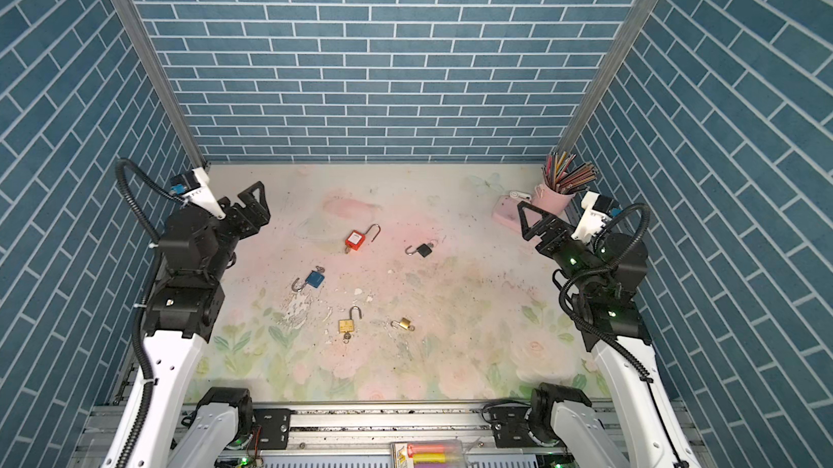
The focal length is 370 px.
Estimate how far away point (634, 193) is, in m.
0.92
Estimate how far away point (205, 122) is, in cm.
114.7
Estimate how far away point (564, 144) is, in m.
1.20
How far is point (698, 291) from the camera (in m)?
0.74
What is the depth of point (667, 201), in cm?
82.1
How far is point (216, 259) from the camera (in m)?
0.53
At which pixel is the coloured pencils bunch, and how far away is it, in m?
(561, 171), 1.060 m
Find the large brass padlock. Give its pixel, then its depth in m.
(345, 325), 0.886 m
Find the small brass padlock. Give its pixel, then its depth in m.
(405, 323), 0.891 m
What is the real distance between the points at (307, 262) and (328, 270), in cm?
6.4
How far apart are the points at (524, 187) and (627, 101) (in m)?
0.36
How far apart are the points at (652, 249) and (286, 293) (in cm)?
87.5
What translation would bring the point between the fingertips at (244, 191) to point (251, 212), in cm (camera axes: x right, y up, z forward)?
3.6, -3.6, -7.7
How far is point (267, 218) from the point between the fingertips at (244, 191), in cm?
10.3
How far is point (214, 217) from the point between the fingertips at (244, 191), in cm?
10.4
